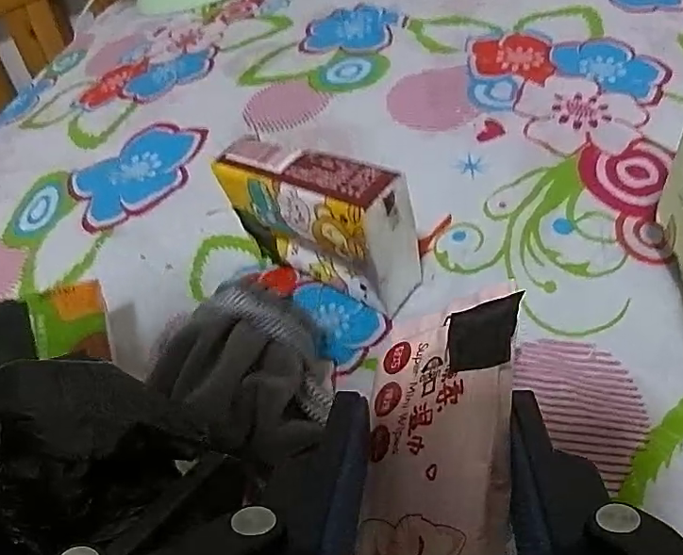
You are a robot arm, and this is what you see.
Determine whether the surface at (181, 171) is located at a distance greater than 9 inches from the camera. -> Yep
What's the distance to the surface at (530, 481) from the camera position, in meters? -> Roughly 0.088 meters.
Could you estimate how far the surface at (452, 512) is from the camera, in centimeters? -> Approximately 10.3 centimeters.
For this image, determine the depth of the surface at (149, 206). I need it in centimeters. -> Looks like 28.3 centimeters.
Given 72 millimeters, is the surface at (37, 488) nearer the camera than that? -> Nope
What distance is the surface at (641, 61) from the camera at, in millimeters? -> It's roughly 286 millimeters from the lens.
